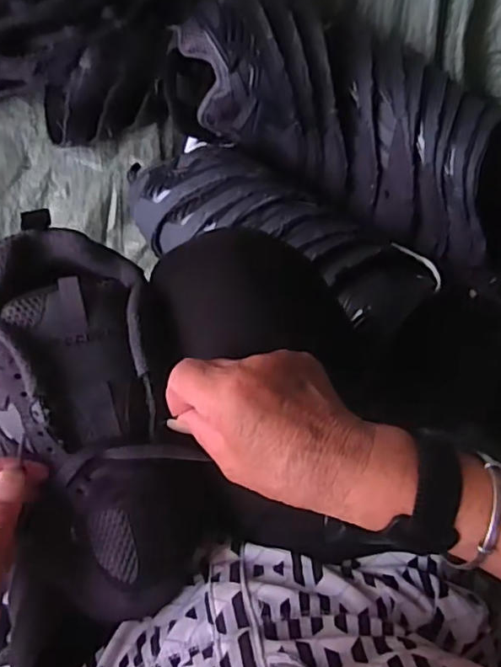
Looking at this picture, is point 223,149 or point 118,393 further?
point 223,149

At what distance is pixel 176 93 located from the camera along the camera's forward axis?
636mm

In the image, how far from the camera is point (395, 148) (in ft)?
2.183

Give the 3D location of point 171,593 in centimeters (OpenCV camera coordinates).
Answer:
(-5.0, 16.5, 35.4)

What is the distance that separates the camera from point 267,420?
0.278m

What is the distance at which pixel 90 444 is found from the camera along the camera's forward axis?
13.29 inches

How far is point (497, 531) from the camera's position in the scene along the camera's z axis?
0.266 m

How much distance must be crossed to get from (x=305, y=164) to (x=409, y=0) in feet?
0.804

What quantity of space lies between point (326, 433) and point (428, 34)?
65.0 cm

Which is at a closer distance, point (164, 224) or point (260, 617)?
point (260, 617)

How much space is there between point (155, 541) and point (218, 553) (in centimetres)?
5.8

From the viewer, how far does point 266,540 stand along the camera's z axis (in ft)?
1.240

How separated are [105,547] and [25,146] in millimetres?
591

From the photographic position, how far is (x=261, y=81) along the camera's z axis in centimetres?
58.6

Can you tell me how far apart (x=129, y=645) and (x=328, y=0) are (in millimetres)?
747

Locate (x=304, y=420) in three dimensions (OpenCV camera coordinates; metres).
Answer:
(0.027, 0.044, 0.284)

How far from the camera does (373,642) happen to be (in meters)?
0.273

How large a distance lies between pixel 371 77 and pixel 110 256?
0.404 meters

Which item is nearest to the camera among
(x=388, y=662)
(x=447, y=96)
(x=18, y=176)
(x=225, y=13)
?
(x=388, y=662)

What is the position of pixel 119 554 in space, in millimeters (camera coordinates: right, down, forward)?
(-76, 130, 331)

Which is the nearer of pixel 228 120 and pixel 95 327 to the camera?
pixel 95 327

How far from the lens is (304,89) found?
608 mm

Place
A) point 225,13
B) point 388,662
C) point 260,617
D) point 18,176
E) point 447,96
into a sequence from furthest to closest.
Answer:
point 18,176
point 447,96
point 225,13
point 260,617
point 388,662
